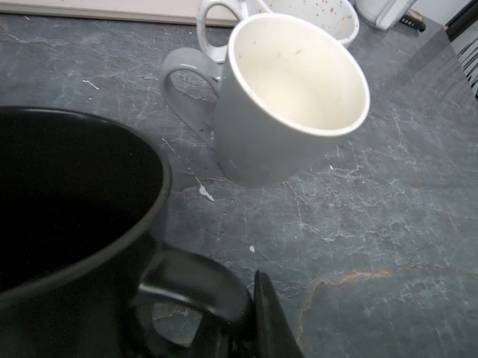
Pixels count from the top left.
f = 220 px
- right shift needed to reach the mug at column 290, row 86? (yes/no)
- Yes
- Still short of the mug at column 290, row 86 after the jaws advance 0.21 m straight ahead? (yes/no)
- No
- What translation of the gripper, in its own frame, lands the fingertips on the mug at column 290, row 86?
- Right 0.039 m, up 0.061 m, forward 0.105 m
